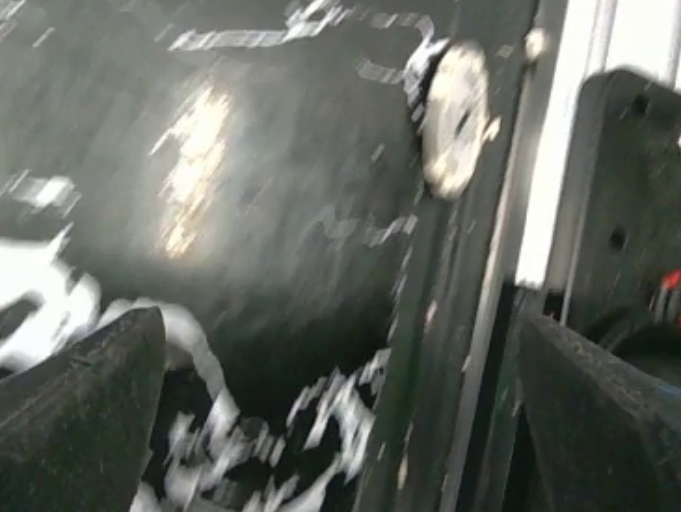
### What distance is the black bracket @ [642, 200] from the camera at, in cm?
21.0 cm

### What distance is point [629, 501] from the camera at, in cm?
9.2 cm

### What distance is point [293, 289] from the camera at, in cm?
17.1 cm

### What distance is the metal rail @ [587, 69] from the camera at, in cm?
21.2 cm

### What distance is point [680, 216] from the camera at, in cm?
21.7 cm

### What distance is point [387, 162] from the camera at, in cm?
18.1 cm

